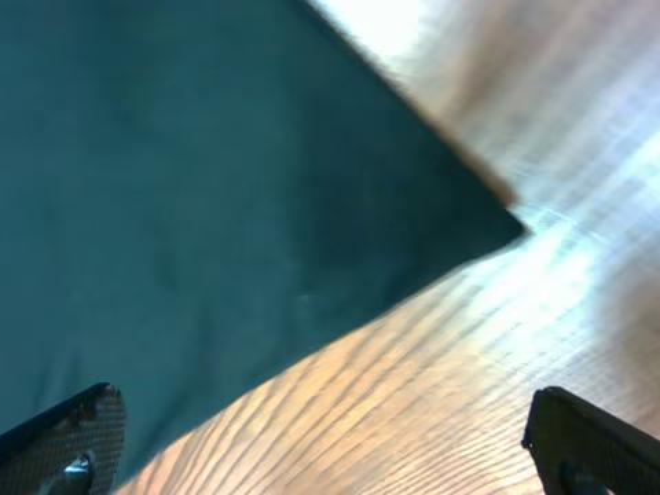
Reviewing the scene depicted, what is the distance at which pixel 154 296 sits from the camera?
0.687 feet

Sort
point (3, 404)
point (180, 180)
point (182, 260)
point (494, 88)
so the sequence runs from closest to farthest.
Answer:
point (494, 88), point (180, 180), point (182, 260), point (3, 404)

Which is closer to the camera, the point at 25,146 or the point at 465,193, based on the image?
the point at 465,193

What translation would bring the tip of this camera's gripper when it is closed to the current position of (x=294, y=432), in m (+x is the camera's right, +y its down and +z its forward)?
(-0.018, 0.066, 0.147)

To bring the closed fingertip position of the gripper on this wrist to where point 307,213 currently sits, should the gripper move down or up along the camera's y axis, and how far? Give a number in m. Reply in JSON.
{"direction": "up", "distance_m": 0.047}

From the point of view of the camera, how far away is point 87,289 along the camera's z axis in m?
0.217

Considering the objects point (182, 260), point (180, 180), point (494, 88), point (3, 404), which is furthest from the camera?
point (3, 404)

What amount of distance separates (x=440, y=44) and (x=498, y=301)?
94 millimetres

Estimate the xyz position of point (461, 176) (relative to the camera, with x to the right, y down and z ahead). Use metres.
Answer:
(0.043, -0.023, 0.146)

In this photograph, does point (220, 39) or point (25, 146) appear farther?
point (25, 146)

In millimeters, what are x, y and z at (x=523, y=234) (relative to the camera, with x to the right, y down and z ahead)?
(66, -4, 152)

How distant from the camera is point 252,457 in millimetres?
265

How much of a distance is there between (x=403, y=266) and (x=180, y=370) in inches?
5.37

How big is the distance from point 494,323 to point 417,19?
0.371 feet

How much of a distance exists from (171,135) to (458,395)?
0.161m

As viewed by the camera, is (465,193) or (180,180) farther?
(180,180)

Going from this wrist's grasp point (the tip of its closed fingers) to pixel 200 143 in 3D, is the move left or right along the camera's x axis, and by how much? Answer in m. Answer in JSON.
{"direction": "left", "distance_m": 0.046}

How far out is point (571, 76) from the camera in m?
0.125

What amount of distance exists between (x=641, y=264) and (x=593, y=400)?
6.7 cm

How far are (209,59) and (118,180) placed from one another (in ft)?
0.219

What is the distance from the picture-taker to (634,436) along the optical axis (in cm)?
6.9

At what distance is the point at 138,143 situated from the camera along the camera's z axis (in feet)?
0.552

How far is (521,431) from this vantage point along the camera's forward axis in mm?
201

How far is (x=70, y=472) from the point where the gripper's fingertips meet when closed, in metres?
0.049

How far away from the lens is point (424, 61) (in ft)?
0.432

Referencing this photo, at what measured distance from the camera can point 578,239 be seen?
0.488 ft

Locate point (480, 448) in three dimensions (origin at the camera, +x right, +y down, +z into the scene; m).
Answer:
(0.072, 0.097, 0.214)
